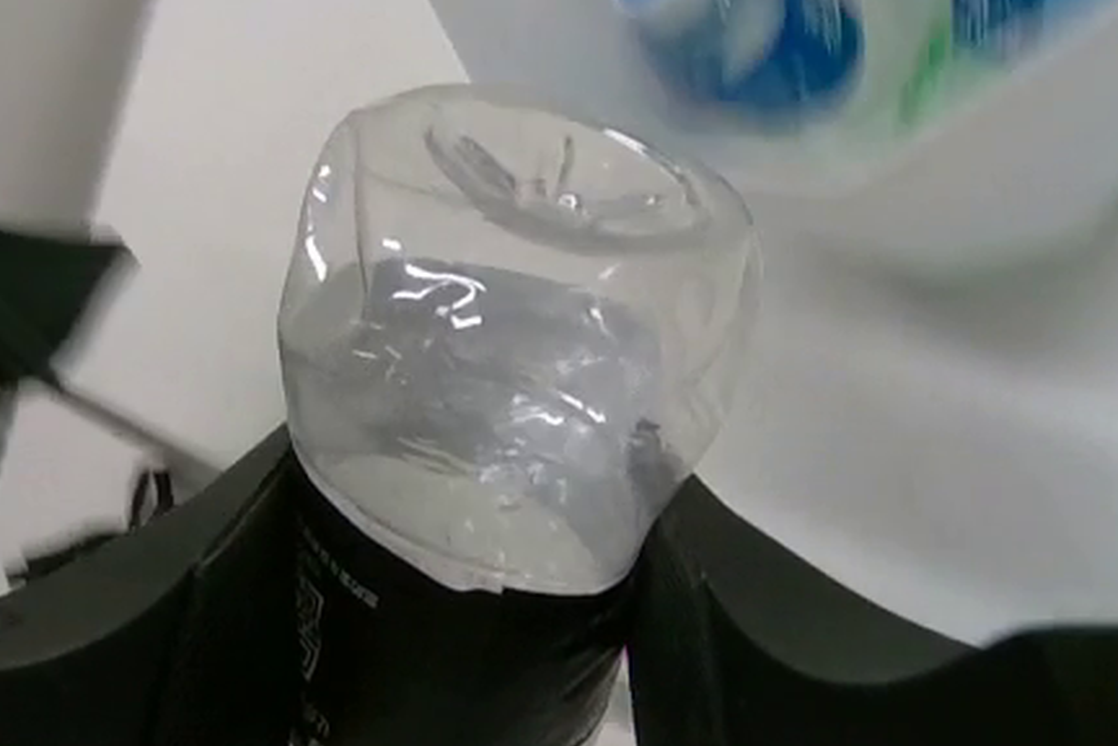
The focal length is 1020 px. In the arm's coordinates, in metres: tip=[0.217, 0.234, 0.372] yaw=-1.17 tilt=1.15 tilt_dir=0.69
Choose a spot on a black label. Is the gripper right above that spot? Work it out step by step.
Black label: at (464, 666)
Spot straight below the gripper: (943, 484)
Offset right in the picture: about 0.020 m (measured parallel to the ground, though from here the point appears left of the landing spot)
Offset up in the picture: about -0.028 m
Picture right, in the arm's axes = (cos(yaw), sin(yaw)) = (cos(-1.17), sin(-1.17)) = (0.390, -0.921)
Picture up, in the arm's axes = (-sin(yaw), cos(yaw)) = (0.921, 0.390)
Move = offset right * picture right + offset up * picture up = 0.020 * (0.390, -0.921) + (-0.028) * (0.921, 0.390) = (-0.018, -0.029) m
Target = tip + move = (0.217, 0.234) + (-0.018, -0.029) = (0.199, 0.205) m
Distance to move = sqrt((-0.018)^2 + (-0.029)^2) = 0.034 m
Lined up (within 0.02 m)? 0.034 >= 0.02, so no
